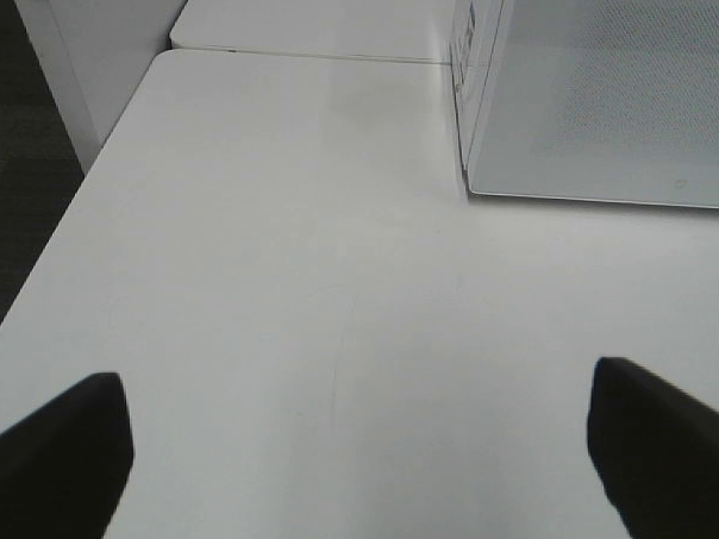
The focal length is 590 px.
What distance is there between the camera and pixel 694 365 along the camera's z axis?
0.414 meters

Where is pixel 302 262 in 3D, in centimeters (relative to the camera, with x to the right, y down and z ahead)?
(-4.5, -0.6, 46.8)

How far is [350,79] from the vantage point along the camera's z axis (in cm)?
64.2

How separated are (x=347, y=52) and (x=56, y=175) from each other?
109.0cm

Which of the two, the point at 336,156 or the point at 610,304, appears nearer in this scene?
the point at 610,304

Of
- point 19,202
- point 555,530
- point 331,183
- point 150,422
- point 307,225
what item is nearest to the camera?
point 555,530

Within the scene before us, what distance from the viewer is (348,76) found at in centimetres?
64.5

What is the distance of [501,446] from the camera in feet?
1.222

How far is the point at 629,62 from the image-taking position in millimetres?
405

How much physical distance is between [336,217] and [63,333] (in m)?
0.225

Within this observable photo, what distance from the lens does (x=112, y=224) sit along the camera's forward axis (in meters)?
0.491

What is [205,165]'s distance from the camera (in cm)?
54.2

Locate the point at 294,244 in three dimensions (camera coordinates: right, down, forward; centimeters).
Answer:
(-5.3, -2.1, 48.0)

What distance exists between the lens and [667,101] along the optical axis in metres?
0.426

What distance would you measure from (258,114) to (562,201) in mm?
308

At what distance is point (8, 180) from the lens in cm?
146.4

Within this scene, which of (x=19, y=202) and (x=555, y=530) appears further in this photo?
(x=19, y=202)

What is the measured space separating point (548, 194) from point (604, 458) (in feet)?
1.352

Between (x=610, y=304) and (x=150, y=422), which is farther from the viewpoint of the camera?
(x=610, y=304)

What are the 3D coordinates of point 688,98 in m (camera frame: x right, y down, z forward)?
(0.235, -0.123, 0.422)

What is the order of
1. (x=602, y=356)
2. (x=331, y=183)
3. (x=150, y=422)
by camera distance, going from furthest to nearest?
1. (x=331, y=183)
2. (x=602, y=356)
3. (x=150, y=422)

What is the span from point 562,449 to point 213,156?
0.386m

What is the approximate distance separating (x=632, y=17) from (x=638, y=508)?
1.203 ft
